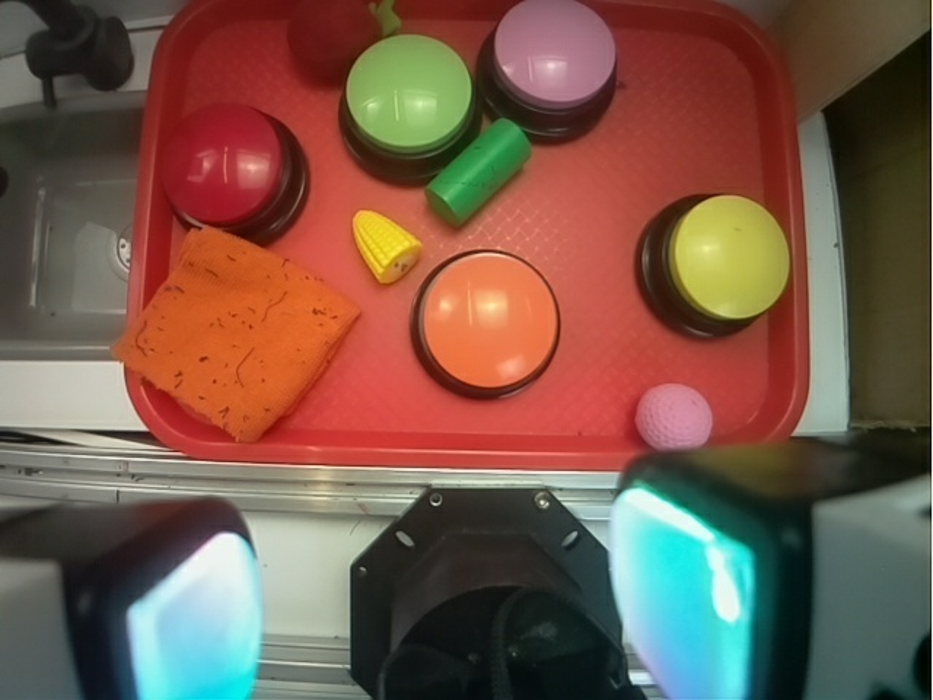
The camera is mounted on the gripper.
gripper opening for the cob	2.8 cm.
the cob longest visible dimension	4.3 cm.
